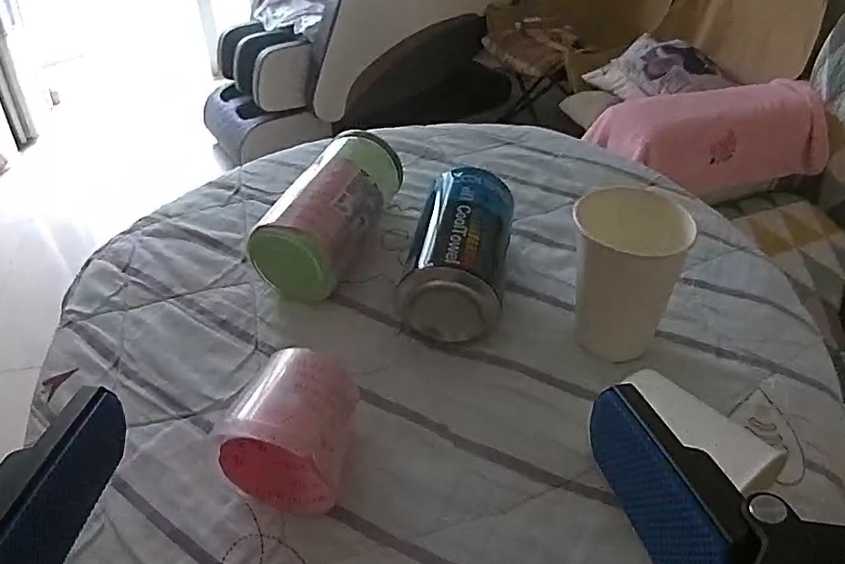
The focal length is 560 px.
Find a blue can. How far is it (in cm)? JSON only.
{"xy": [449, 295], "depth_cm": 31.6}
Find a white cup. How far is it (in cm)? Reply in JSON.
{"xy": [638, 238], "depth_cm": 30.8}
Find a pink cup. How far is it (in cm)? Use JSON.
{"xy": [282, 444], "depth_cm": 22.6}
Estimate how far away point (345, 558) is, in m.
0.23
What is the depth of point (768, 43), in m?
1.10
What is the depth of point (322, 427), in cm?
24.5
